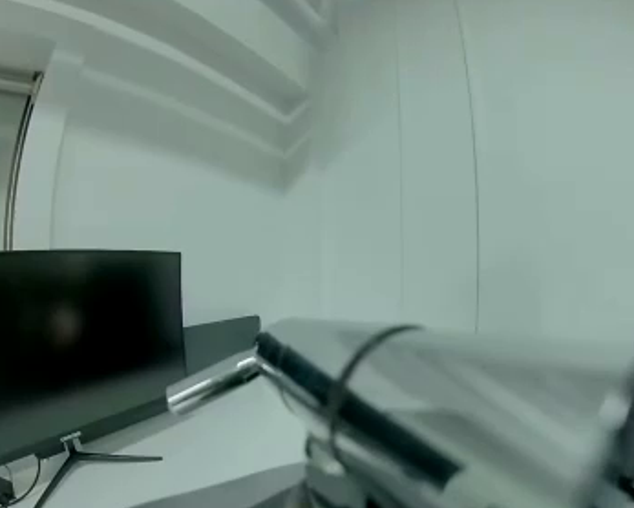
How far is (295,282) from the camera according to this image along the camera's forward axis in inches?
50.11

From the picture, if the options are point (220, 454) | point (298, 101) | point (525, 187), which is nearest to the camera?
point (220, 454)

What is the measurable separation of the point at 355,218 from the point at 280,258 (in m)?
0.37

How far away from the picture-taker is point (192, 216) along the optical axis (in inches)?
36.45

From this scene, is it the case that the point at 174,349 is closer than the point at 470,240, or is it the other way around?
the point at 174,349

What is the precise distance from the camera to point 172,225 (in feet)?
2.83

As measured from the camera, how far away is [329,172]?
1.27m

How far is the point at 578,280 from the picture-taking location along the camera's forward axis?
0.67 metres

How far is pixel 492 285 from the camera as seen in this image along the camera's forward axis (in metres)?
0.85

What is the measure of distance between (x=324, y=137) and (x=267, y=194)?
14.78 inches

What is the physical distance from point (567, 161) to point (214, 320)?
4.460ft

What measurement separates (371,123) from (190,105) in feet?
2.33

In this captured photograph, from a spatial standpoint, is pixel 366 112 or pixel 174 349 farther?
pixel 366 112

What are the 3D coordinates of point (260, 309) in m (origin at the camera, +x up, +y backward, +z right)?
(-0.223, -1.133, -0.237)

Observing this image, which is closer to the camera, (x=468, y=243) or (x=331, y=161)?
(x=468, y=243)

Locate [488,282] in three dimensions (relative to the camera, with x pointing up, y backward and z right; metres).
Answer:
(-0.078, -0.858, 0.604)

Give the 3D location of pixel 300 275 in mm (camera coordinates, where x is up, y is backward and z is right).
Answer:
(-93, -1268, -76)

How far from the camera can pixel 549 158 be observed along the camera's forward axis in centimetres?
77.5

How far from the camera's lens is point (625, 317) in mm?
553

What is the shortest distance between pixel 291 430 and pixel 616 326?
3.625 feet

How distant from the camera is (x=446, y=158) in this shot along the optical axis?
39.30 inches

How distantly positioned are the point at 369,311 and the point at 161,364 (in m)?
0.79

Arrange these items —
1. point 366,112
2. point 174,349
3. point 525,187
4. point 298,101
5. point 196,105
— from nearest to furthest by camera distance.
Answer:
point 174,349 < point 525,187 < point 196,105 < point 366,112 < point 298,101
